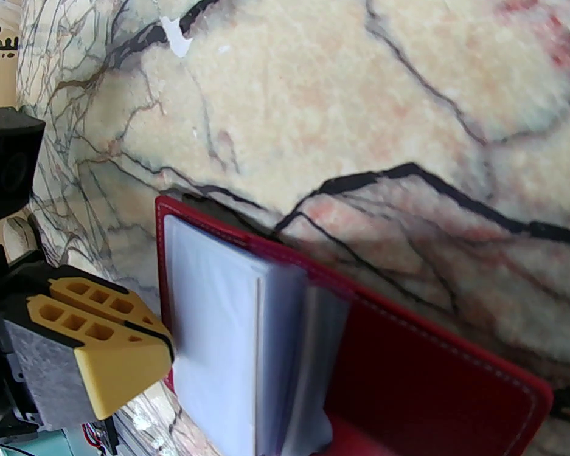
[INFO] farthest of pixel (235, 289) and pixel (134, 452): pixel (134, 452)
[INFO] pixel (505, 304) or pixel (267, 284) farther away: pixel (267, 284)
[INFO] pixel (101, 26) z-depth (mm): 208
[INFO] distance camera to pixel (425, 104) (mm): 86
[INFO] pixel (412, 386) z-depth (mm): 89
